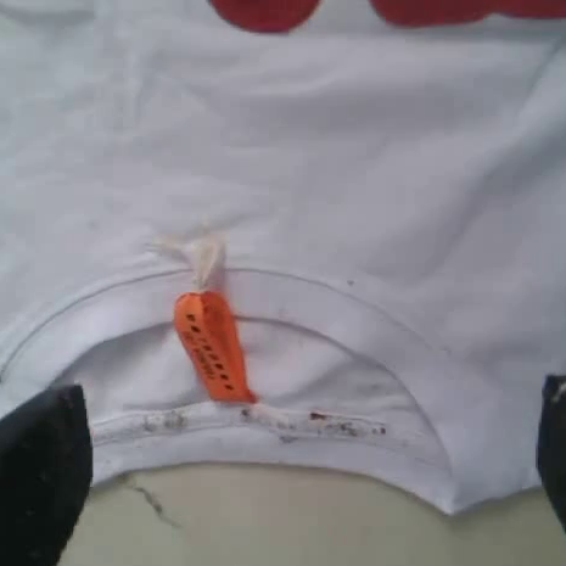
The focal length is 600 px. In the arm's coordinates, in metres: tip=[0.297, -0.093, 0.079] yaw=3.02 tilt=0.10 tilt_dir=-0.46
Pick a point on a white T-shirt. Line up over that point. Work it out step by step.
White T-shirt: at (452, 209)
Where the gripper would land: (336, 271)
Offset right in the image ≈ 0.038 m
Offset up in the image ≈ 0.023 m
Image right, in the arm's axes = (cos(yaw), sin(yaw)) = (cos(3.02), sin(3.02)) = (-0.993, 0.121)
Image up, in the arm's axes = (-sin(yaw), cos(yaw)) = (-0.121, -0.993)
Move = offset right × image right + offset up × image up = 0.038 × (-0.993, 0.121) + 0.023 × (-0.121, -0.993) = (-0.041, -0.018) m
Goal = tip + move = (0.297, -0.093) + (-0.041, -0.018) = (0.256, -0.111) m
Distance to move = √((-0.041)² + (-0.018)²) = 0.045 m
Already lined up (within 0.02 m)? 0.045 ≥ 0.02, so no
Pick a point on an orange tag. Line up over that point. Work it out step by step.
Orange tag: at (203, 319)
Where the gripper would land: (336, 271)
Offset right in the image ≈ -0.044 m
Offset up in the image ≈ -0.013 m
Image right, in the arm's axes = (cos(yaw), sin(yaw)) = (cos(3.02), sin(3.02)) = (-0.993, 0.121)
Image up, in the arm's axes = (-sin(yaw), cos(yaw)) = (-0.121, -0.993)
Move = offset right × image right + offset up × image up = -0.044 × (-0.993, 0.121) + (-0.013) × (-0.121, -0.993) = (0.045, 0.008) m
Goal = tip + move = (0.297, -0.093) + (0.045, 0.008) = (0.342, -0.085) m
Distance to move = √(0.045² + 0.008²) = 0.046 m
Already lined up (within 0.02 m)? 0.046 ≥ 0.02, so no
